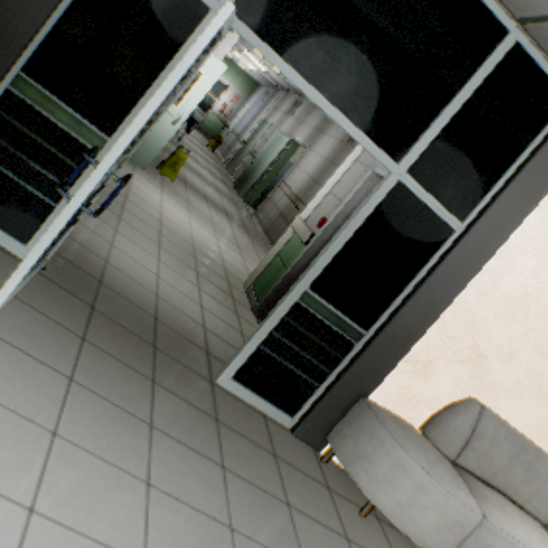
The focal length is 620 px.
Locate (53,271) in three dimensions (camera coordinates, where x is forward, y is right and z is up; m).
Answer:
(4.27, -1.47, 0.03)

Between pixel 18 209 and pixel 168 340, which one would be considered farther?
pixel 168 340

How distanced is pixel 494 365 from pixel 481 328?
1.22ft

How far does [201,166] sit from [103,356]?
12862mm

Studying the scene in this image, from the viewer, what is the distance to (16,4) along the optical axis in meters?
3.59

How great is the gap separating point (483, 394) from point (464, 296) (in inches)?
36.2

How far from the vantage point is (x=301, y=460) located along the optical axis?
449 cm

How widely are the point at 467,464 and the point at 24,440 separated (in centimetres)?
343

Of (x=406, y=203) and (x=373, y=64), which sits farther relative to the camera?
(x=406, y=203)

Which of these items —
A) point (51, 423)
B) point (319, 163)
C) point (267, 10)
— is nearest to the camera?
point (51, 423)

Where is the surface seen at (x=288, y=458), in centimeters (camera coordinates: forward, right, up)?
(436, 12, -128)

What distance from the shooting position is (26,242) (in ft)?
13.4

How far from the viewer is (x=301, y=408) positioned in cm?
481

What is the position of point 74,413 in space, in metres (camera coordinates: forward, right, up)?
(3.06, -0.95, -0.67)

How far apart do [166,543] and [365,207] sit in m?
2.56

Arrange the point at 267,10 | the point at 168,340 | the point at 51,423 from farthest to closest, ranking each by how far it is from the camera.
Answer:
the point at 168,340, the point at 267,10, the point at 51,423

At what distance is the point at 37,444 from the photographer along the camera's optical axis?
2691mm

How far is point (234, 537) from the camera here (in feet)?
10.2

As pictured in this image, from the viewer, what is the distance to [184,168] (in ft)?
44.0

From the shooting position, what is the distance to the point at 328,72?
13.2 ft

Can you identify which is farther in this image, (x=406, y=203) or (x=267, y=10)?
(x=406, y=203)

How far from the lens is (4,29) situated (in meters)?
3.63

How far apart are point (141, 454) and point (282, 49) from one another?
2.58 metres
